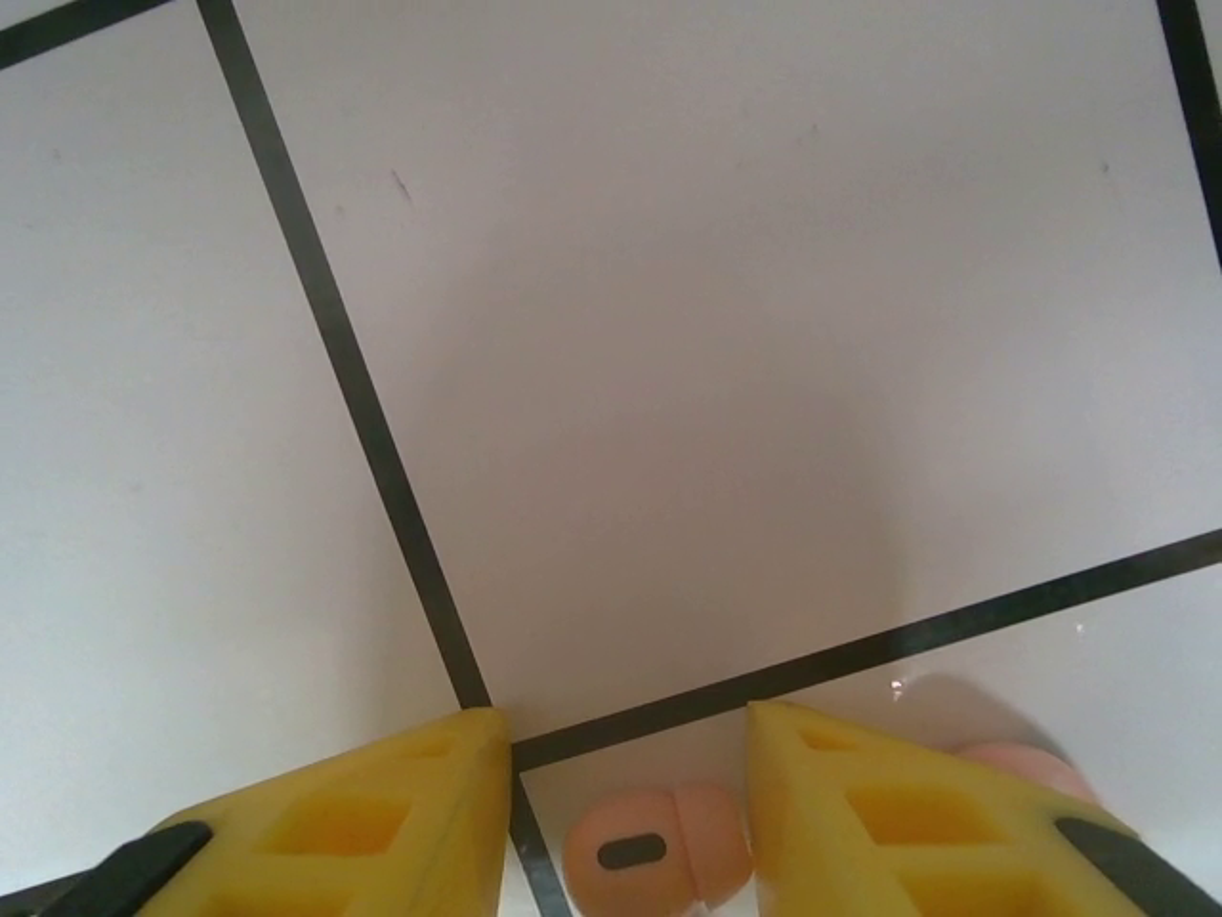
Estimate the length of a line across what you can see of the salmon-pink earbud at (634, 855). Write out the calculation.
True size ≈ 2.1 cm
Edges: (564, 863), (745, 843)
Size in the image = √((745 − 564)² + (863 − 843)²) = 182 px
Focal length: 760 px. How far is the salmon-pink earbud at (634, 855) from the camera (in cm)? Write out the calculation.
Depth = focal length × true size / size in the image = 760 × 2.1 / 182 = 8.8 cm
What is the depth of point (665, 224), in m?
0.086
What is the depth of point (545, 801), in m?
0.096
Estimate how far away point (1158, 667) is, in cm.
9.0
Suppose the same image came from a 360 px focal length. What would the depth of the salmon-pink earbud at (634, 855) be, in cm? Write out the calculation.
Depth = focal length × true size / size in the image = 360 × 2.1 / 182 = 4.2 cm
